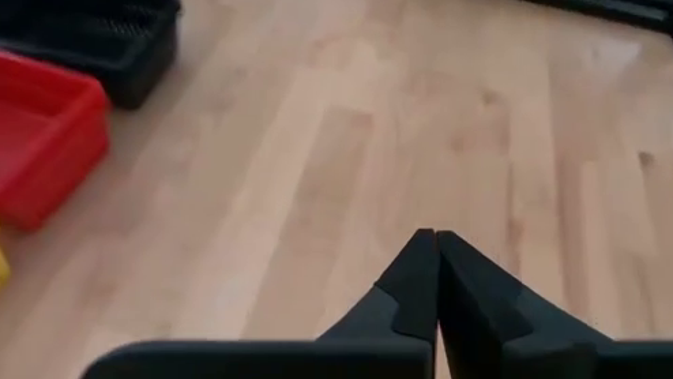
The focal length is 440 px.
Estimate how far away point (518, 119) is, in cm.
47.1
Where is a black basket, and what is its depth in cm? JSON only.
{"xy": [89, 23], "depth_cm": 43.9}
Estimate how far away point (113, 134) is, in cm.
38.7
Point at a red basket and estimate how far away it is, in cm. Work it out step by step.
Location: (38, 90)
Edges: (32, 60), (32, 228)
Size in the image = 228 − 60 = 168 px
Actual size ≈ 12.6 cm
Distance = focal length × actual size ÷ size in the image = 440 × 12.6 ÷ 168 = 33.0 cm
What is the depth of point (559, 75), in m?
0.525
